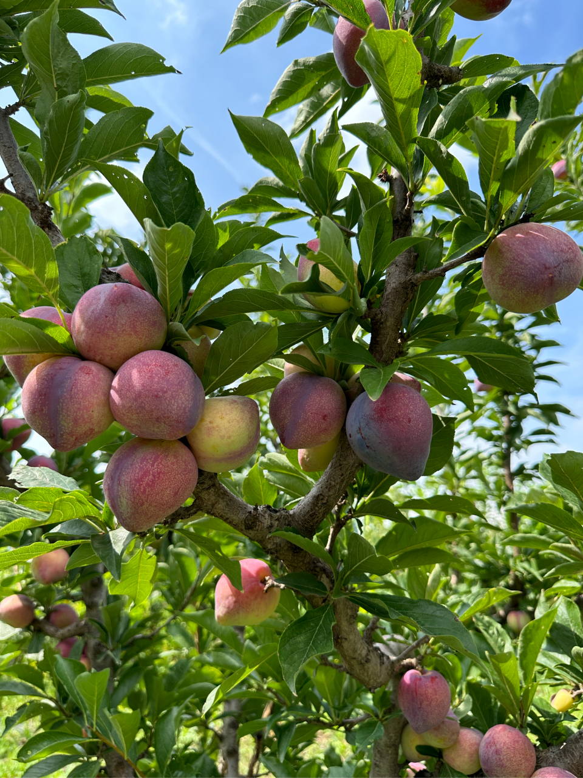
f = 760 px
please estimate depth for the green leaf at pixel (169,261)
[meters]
Approximately 0.427 meters.
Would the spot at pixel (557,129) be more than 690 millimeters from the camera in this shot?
No.
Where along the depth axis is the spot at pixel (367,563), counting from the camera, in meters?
Around 0.548 meters.
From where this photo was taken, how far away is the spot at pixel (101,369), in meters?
I'd say 0.441 meters.
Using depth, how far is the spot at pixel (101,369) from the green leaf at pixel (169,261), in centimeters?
Just about 7.5 centimeters.
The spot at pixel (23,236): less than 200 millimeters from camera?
No.
